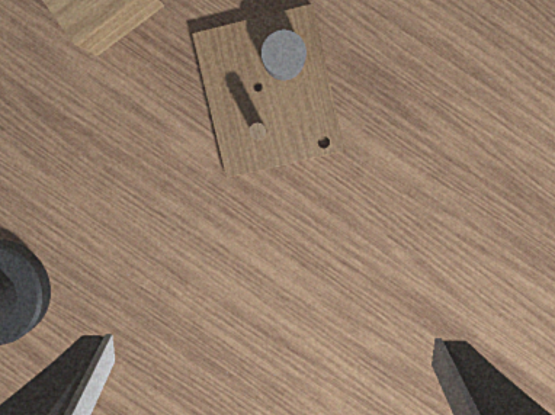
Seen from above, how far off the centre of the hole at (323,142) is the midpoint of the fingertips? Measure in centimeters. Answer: 5.4
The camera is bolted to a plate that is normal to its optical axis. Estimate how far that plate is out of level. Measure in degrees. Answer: 7
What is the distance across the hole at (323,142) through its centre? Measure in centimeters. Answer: 1.0
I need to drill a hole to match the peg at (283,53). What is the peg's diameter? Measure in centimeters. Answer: 3.4
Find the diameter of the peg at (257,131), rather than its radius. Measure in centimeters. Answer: 1.2
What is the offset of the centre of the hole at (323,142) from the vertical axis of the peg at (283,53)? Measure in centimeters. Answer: 7.4
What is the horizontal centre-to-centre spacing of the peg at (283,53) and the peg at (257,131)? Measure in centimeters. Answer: 6.1
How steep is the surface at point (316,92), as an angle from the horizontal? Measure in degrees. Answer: 0
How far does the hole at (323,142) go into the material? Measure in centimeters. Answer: 0.8
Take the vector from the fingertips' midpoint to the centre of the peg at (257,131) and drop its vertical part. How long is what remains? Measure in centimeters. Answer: 5.1
